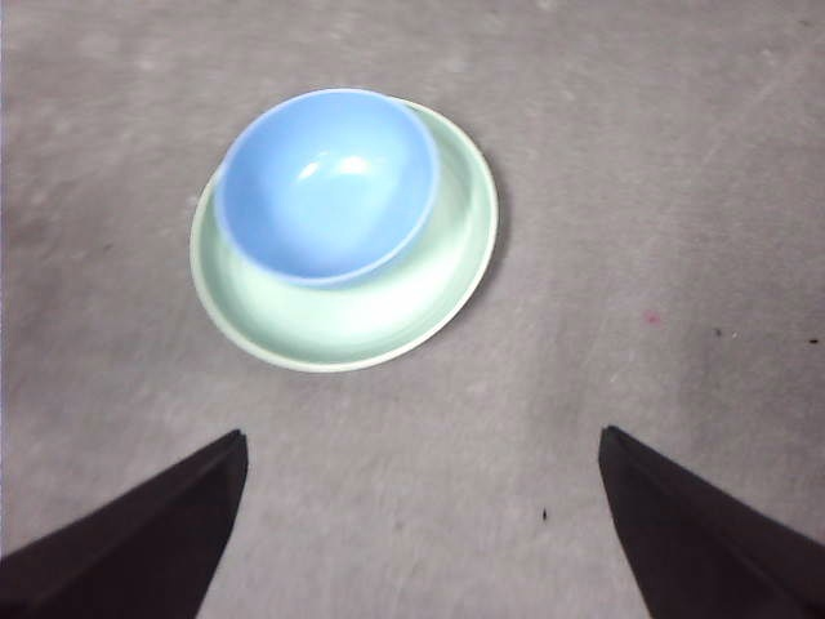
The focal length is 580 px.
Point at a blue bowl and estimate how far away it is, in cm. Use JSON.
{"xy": [328, 183], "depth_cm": 41.7}
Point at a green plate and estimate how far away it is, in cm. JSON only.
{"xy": [365, 323], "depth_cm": 37.3}
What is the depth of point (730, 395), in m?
0.334
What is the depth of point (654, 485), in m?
0.097
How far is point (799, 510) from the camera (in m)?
0.308
